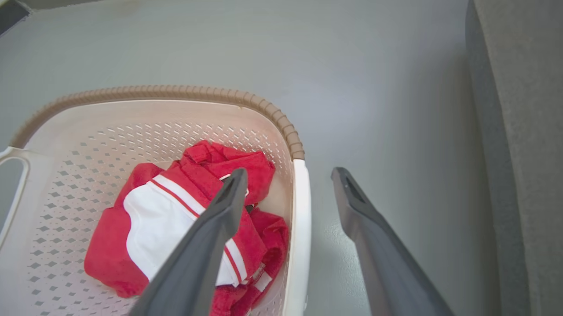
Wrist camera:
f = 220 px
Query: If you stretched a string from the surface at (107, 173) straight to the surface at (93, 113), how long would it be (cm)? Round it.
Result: roughly 9 centimetres
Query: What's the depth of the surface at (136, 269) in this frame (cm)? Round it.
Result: Approximately 23 centimetres.
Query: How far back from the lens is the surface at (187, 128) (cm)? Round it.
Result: About 24 centimetres from the camera.
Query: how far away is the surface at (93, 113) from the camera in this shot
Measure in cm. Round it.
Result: The depth is 22 centimetres.
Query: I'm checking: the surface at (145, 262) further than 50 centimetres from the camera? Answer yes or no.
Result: no
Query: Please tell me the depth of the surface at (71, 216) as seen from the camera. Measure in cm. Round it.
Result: Approximately 24 centimetres.
